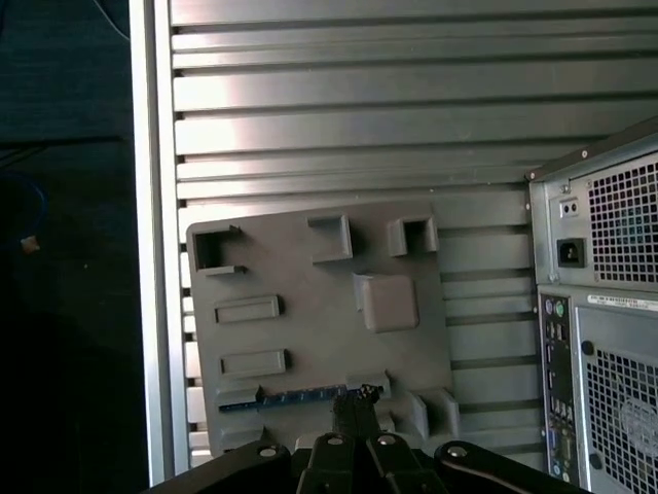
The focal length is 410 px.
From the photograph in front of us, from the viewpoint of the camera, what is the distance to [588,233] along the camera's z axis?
0.308 m

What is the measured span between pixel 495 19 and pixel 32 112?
1331 millimetres

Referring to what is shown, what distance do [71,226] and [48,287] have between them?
0.612 feet

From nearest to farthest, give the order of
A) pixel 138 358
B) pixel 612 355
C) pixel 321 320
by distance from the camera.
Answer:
pixel 612 355
pixel 321 320
pixel 138 358

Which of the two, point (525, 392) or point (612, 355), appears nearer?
point (612, 355)

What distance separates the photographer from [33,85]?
119.8 cm

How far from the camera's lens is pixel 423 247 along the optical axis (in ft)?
1.134

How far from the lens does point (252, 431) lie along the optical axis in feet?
1.141

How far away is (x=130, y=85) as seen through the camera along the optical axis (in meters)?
1.191

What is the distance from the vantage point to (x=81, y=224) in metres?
1.171

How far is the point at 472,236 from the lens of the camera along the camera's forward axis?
36.9cm

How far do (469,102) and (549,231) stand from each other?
137mm

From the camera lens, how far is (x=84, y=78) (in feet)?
3.927

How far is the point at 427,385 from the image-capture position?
357 millimetres

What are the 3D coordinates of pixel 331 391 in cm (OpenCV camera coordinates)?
(0.3, 11.8, 34.5)

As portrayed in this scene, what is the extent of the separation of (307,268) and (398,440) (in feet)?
0.804

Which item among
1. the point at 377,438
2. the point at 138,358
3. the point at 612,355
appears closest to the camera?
the point at 377,438

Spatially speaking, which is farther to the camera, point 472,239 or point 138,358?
point 138,358

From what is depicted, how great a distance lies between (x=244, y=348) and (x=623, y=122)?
402 millimetres

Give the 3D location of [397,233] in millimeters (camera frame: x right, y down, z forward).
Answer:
(56, -16, 327)

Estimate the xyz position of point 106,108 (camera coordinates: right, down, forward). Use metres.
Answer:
(-0.651, -0.424, 1.189)

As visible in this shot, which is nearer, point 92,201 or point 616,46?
point 616,46

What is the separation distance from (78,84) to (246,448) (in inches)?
55.59
